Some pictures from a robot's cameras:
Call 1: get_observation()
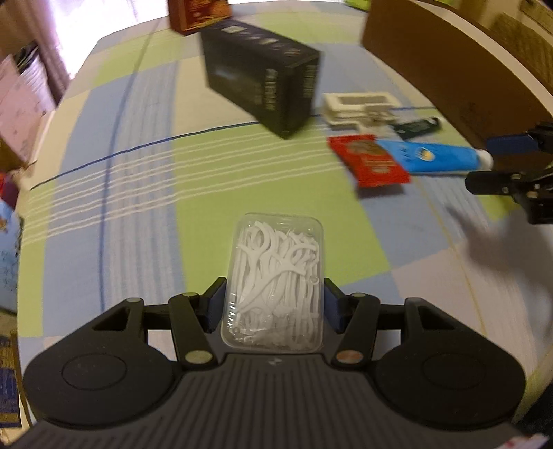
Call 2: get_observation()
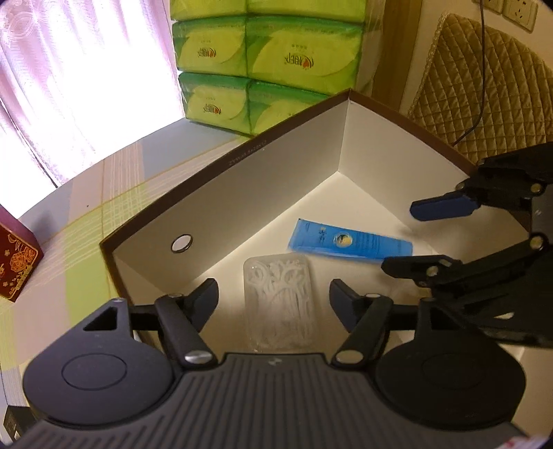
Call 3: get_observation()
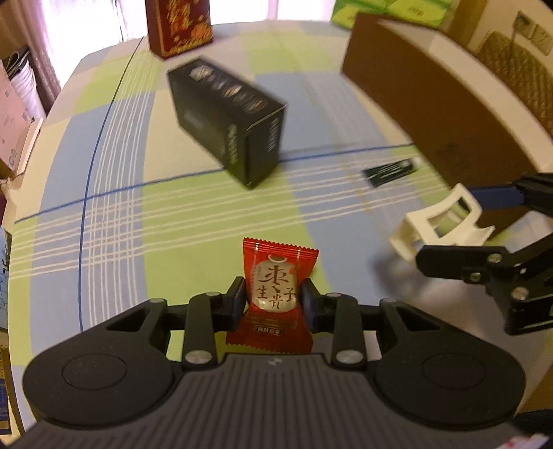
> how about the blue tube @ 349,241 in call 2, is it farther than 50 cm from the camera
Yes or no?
no
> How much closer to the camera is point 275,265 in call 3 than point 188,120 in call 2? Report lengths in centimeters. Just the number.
24.3
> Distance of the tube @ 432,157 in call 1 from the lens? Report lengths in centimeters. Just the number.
21.6
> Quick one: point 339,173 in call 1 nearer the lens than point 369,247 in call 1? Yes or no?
no
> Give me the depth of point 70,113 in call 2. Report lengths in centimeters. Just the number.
79.8
